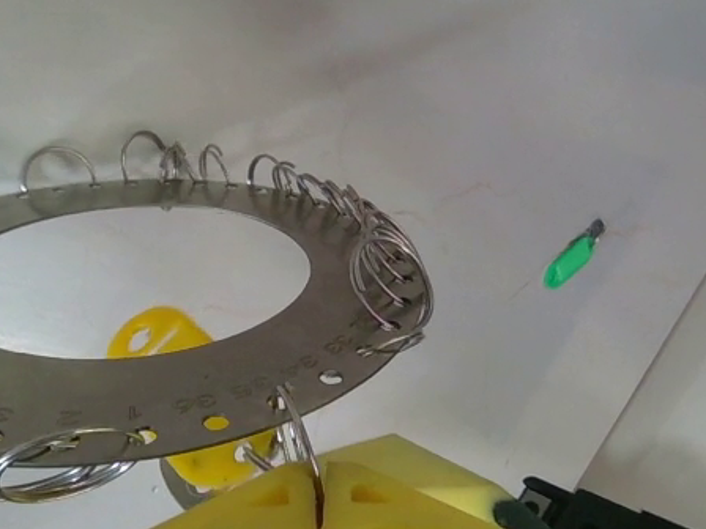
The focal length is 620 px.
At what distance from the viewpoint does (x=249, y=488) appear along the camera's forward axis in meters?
0.081

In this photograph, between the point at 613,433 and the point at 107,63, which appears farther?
the point at 613,433

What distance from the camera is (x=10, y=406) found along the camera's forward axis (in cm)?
9.9

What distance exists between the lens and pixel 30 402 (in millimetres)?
101

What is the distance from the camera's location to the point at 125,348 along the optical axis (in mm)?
237

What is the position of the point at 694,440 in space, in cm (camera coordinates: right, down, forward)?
(35.8, 18.5, 67.3)

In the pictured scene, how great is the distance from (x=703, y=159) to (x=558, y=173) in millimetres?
219

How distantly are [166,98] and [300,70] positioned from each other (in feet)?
0.189

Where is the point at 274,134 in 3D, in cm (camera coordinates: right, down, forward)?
(-3.2, -5.2, 24.8)

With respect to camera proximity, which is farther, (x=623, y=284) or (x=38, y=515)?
(x=623, y=284)

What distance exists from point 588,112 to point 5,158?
1.093 ft

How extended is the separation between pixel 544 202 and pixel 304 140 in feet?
0.656

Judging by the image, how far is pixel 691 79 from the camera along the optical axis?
466 mm

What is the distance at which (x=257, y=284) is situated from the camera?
0.893 ft

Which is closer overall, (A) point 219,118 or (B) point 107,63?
(B) point 107,63

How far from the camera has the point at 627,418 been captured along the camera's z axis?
716mm

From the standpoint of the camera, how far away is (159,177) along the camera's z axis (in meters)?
0.222
